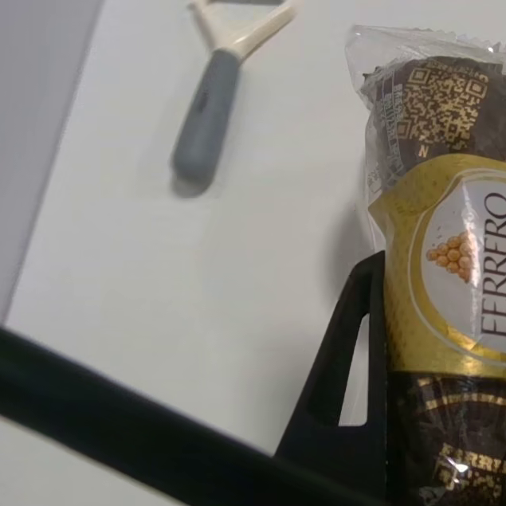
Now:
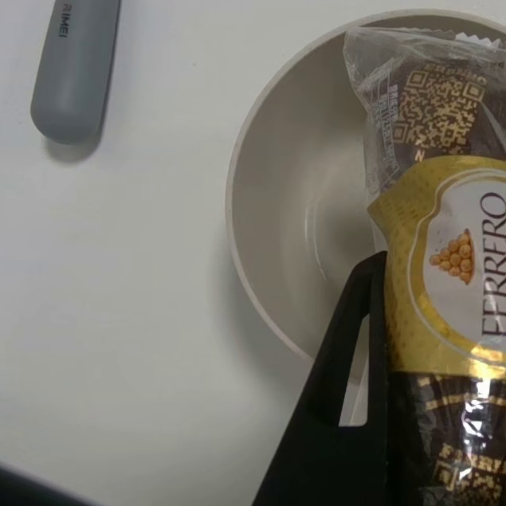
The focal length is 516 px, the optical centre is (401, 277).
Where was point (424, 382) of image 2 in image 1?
moved
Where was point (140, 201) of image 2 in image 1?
[235, 224]
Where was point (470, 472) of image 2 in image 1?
moved
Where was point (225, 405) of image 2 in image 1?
[284, 378]
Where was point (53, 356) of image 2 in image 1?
[155, 338]
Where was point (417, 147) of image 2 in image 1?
moved
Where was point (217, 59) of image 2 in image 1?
[300, 129]
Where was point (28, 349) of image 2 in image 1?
[136, 332]
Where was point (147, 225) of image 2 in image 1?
[237, 242]
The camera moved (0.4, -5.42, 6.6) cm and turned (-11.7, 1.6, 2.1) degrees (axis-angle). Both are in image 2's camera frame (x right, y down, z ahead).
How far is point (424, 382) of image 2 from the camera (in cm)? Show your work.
Same point in image 1: it moved, so can't triangulate
Depth ≈ 8.5 cm
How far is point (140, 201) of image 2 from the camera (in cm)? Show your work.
Same point in image 1: (235, 224)
Lens distortion: small
With the camera's turn undone = (235, 224) rotated by (11.7, -1.6, -2.1) degrees = (208, 119)
Shift in y = 119 - 201 = -82 px
Pixels from centre = 119 - 277 = -158 px
Depth = (focal length · move down - pixels from centre · move ahead) / shift = (516 · (-5.42) - (-158) · 6.6) / (-82) = (-2796.72 - (-1042.8)) / (-82) = -1753.92 / (-82) = 21.4 cm
